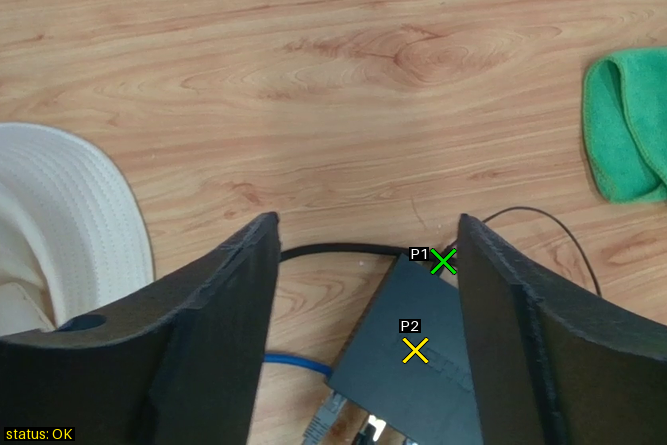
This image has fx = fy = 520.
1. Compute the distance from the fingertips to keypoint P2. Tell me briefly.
Estimated at 222 millimetres.
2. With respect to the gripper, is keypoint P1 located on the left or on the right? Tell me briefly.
Going by the photo, right.
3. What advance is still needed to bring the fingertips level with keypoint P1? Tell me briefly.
About 108 millimetres, forward only.
